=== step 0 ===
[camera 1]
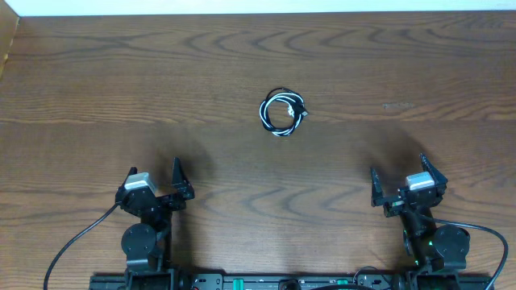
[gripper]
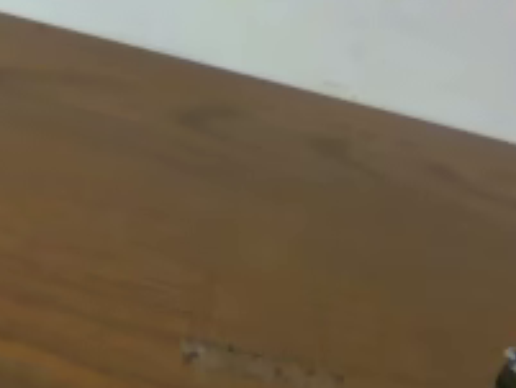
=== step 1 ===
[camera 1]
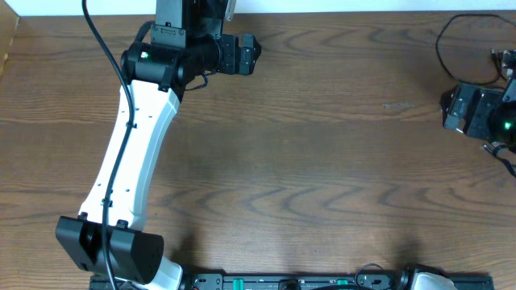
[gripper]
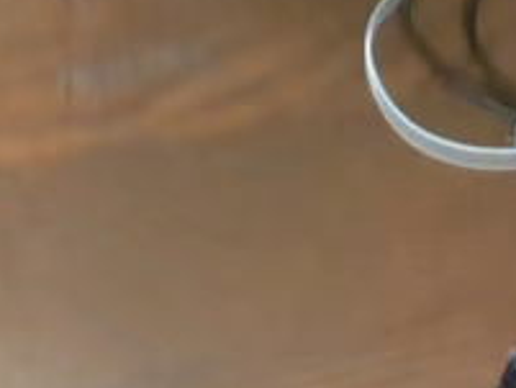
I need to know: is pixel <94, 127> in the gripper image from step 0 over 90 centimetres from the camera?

No.

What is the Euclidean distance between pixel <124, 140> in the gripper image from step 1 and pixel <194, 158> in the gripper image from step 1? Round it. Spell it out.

Four centimetres.

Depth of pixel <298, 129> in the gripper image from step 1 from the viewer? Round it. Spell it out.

Forty-six centimetres.

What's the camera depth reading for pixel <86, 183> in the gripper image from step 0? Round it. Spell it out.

Forty-four centimetres.

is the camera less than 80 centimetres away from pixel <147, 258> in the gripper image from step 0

Yes.

